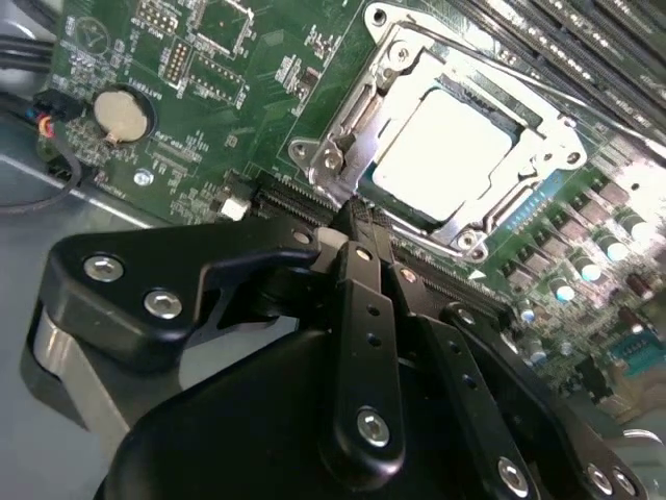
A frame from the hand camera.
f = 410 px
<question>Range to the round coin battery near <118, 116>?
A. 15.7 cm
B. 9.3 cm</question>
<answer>A. 15.7 cm</answer>
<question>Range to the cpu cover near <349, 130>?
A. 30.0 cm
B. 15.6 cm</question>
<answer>B. 15.6 cm</answer>
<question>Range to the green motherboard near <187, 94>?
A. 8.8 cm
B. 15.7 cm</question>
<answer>B. 15.7 cm</answer>
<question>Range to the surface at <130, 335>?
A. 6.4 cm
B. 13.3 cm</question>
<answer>A. 6.4 cm</answer>
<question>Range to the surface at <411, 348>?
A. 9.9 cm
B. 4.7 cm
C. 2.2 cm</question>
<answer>A. 9.9 cm</answer>
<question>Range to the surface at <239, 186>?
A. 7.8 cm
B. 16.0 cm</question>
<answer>B. 16.0 cm</answer>
